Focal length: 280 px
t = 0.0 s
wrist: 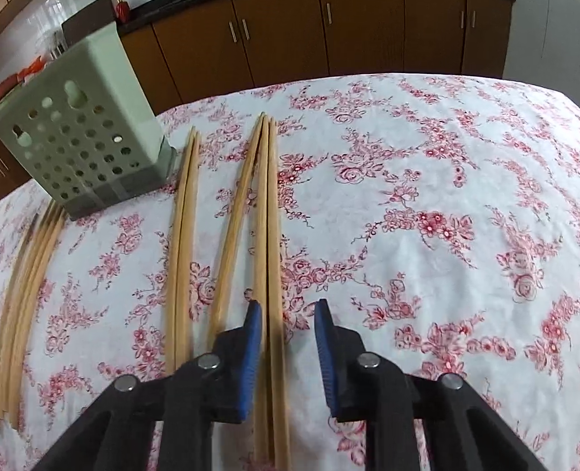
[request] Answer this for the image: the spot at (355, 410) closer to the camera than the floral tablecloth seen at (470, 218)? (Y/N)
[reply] Y
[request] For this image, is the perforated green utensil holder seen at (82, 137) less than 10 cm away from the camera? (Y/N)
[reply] N
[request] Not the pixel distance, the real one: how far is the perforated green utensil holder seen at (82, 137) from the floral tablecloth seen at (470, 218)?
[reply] around 28.6 cm
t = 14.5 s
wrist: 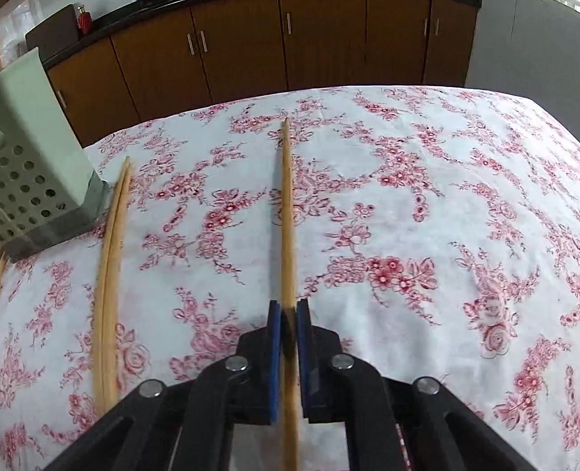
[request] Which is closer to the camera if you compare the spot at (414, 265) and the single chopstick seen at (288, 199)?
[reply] the spot at (414, 265)
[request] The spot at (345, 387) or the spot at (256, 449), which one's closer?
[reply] the spot at (345, 387)
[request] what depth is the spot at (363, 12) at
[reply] around 96.3 cm
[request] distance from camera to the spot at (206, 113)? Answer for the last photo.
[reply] around 26.7 cm
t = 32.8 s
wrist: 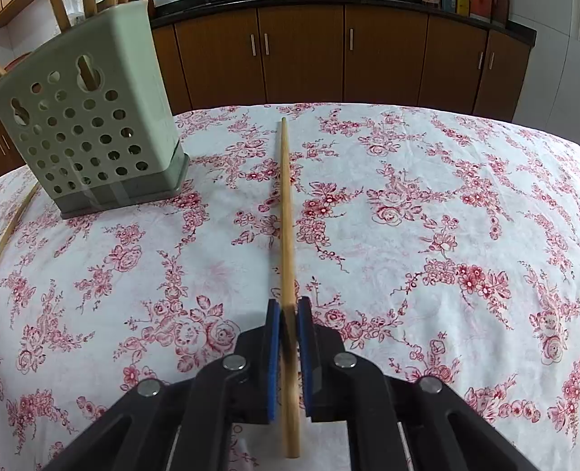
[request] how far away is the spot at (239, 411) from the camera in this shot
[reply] around 6.3 cm
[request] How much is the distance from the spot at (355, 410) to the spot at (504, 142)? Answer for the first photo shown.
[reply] around 27.0 cm
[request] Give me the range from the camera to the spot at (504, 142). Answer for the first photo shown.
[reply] around 19.7 cm
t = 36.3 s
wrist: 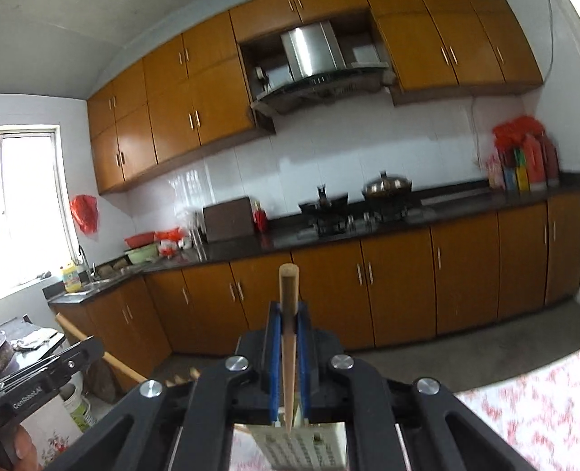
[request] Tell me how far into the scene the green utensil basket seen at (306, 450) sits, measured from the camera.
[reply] around 31.2 cm
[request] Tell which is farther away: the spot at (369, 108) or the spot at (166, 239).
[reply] the spot at (166, 239)
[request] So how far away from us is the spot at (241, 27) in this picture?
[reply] around 147.0 cm
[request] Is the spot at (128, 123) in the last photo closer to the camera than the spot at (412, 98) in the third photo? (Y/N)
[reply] N
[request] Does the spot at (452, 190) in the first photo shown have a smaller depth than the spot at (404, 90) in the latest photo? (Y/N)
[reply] Y
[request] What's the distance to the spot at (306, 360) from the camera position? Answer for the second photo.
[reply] around 8.3 cm
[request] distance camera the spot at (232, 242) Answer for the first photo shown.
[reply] around 16.5 cm
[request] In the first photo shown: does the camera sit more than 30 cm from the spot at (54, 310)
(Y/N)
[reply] N
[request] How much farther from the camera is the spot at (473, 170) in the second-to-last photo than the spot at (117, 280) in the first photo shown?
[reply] 3.7 cm
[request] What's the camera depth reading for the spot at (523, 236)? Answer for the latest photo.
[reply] around 114.1 cm
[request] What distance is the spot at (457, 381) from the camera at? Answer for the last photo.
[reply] around 105.9 cm
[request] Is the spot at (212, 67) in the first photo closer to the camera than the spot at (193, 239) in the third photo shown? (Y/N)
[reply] N
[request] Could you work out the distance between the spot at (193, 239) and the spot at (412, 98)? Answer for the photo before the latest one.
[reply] around 146.8 cm
